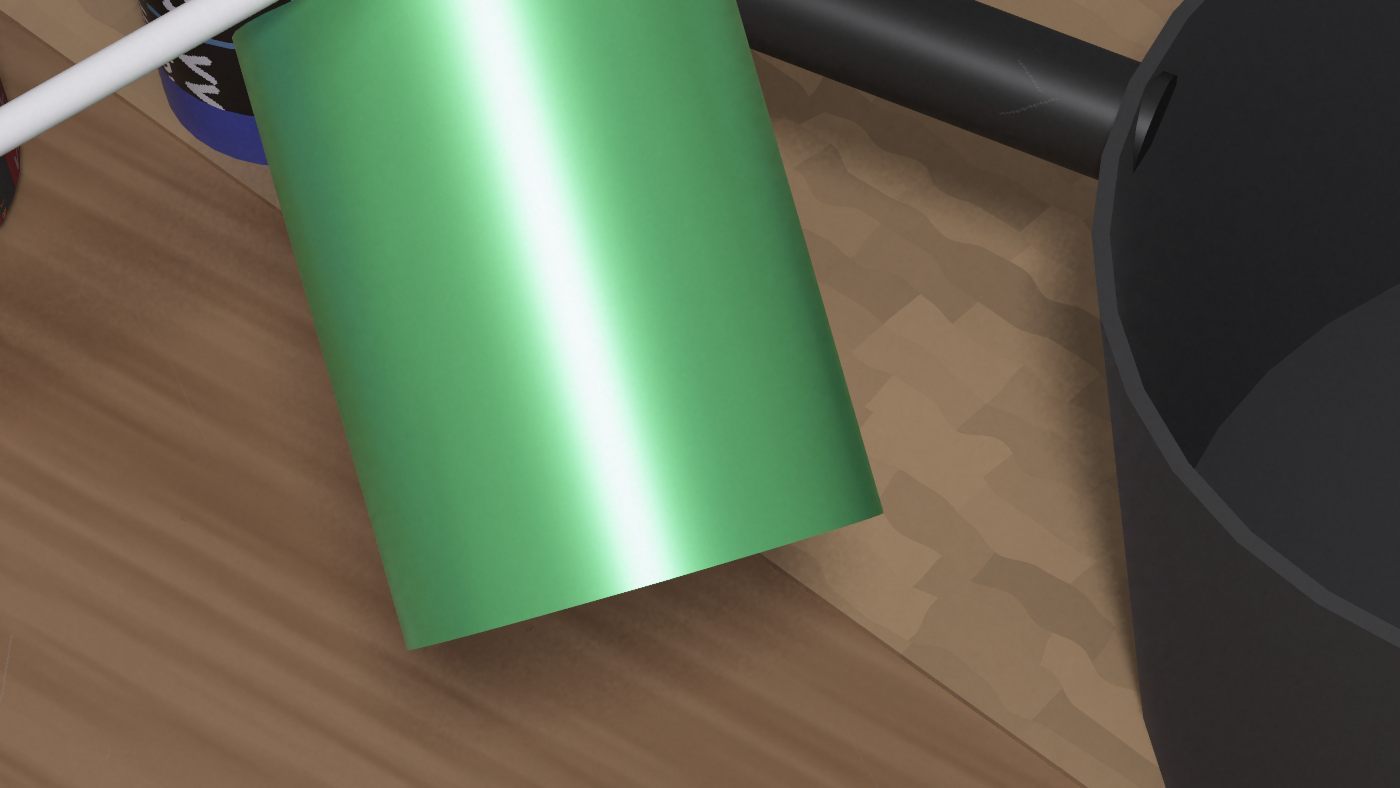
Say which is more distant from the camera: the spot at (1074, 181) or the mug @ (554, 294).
the spot at (1074, 181)
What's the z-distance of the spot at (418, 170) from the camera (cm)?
roughly 67 centimetres
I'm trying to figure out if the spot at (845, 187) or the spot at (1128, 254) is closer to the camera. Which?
the spot at (1128, 254)
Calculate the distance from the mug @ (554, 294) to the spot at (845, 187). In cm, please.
roughly 31 centimetres
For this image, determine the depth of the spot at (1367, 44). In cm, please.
roughly 88 centimetres
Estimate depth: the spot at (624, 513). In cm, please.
roughly 67 centimetres
